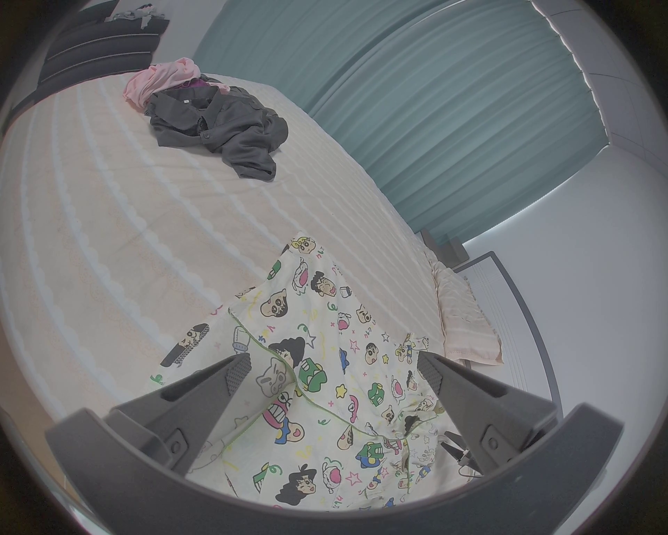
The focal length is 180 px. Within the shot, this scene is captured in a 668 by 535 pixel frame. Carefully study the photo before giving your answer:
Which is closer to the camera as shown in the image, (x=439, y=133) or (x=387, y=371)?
(x=387, y=371)

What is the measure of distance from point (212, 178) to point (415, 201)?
4.959 ft

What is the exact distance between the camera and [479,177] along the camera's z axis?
43.35 inches

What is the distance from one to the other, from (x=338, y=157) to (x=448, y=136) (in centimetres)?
92.1

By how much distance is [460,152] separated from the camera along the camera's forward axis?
103.6 cm

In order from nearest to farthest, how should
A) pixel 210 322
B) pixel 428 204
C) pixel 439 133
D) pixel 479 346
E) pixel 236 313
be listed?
1. pixel 210 322
2. pixel 236 313
3. pixel 479 346
4. pixel 439 133
5. pixel 428 204

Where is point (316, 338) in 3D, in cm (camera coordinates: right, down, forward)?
(-2.5, 10.8, 26.5)

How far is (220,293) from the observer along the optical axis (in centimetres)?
20.7

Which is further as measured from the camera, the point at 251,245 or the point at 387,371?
the point at 387,371

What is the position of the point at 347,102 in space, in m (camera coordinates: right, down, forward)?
(0.101, -1.214, 1.030)

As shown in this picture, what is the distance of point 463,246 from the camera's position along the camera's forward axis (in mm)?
1424

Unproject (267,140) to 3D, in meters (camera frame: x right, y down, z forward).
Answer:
(-0.155, -0.303, 0.357)

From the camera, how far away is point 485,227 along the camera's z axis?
4.452 feet

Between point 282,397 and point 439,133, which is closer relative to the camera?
point 282,397

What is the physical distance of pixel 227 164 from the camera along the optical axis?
1.006 ft

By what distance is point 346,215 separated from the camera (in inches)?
22.12

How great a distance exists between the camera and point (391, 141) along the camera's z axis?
3.765ft

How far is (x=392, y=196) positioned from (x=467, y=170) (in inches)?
26.19

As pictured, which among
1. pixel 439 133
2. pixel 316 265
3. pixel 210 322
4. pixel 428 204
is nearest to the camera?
pixel 210 322

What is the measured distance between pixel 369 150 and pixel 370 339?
1391mm

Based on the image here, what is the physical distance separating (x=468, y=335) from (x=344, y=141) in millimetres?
1509

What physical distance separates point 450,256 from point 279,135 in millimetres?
1613

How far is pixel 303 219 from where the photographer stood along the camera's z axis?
15.63 inches
